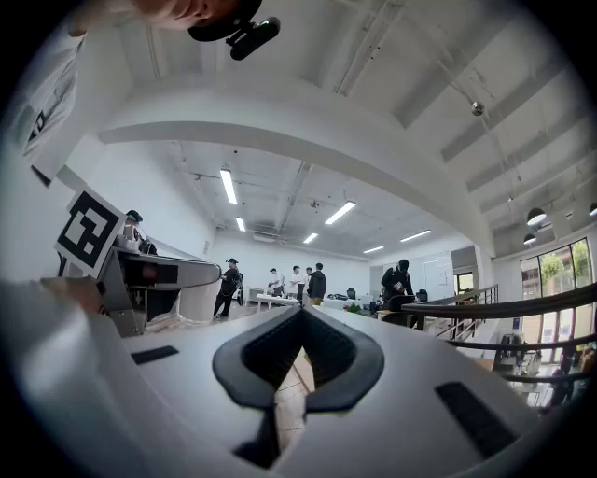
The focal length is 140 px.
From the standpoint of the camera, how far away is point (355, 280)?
660.3 centimetres

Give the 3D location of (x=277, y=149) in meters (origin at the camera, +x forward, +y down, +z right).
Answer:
(1.076, -0.745, -0.198)

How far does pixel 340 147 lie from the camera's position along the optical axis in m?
1.04

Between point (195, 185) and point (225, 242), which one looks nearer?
point (195, 185)

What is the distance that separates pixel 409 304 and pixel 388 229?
17.825ft

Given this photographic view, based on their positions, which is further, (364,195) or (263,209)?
(263,209)

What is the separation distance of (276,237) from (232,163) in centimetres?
372.5

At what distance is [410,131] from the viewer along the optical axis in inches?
69.27

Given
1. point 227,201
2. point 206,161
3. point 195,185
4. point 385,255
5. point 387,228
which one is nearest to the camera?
point 206,161

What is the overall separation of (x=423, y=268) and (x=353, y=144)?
19.200ft

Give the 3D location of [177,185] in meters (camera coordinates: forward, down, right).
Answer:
(2.908, -1.385, -3.263)

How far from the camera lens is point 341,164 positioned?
1.15 metres

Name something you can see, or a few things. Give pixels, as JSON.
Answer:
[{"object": "railing", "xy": [522, 307]}]

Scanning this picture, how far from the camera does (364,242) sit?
22.253 ft

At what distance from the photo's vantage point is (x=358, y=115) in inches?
52.18

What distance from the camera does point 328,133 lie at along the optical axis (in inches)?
41.64

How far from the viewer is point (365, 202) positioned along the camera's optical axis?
4.03 m

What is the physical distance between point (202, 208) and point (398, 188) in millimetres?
5580
